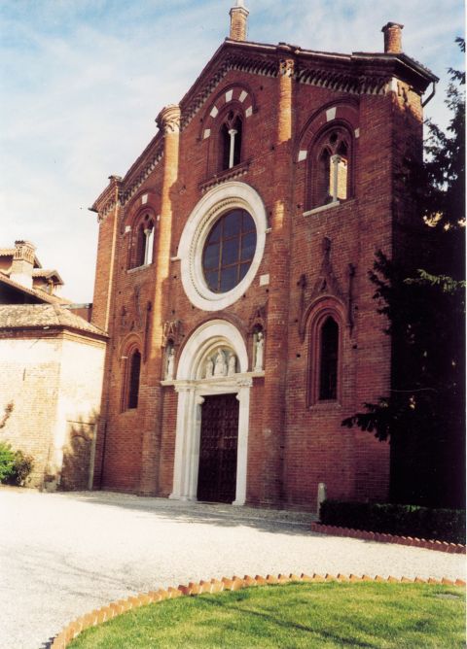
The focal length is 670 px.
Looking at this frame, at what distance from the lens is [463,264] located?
10867mm

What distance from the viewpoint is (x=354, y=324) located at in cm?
1491

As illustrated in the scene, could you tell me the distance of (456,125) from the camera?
11.2m

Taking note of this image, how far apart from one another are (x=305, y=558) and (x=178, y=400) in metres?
10.8

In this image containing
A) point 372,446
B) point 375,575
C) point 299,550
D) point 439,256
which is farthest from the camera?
point 372,446

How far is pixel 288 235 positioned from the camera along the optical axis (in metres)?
17.1

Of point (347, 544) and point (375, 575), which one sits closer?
point (375, 575)

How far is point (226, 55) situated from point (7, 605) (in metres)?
18.0

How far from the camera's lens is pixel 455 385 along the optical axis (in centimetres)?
1012

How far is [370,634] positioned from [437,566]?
12.8 feet

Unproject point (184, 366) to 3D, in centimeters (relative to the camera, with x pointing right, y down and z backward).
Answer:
(-142, 123, -1931)

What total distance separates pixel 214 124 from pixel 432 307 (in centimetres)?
1235

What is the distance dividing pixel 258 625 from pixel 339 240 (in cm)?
1187

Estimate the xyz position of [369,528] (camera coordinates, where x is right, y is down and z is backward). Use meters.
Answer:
(2.30, 3.45, -11.30)

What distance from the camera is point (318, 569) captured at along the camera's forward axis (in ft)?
26.1

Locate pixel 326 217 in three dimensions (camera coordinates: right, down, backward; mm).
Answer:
(2283, -2641, -16375)

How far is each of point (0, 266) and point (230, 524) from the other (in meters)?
28.9

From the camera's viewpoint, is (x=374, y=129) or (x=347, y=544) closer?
(x=347, y=544)

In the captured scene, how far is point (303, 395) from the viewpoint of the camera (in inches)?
622

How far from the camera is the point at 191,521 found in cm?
1302

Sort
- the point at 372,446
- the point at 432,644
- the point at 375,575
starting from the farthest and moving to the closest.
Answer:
the point at 372,446, the point at 375,575, the point at 432,644

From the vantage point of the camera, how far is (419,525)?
10.5 meters

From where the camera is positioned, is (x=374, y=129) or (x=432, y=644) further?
(x=374, y=129)
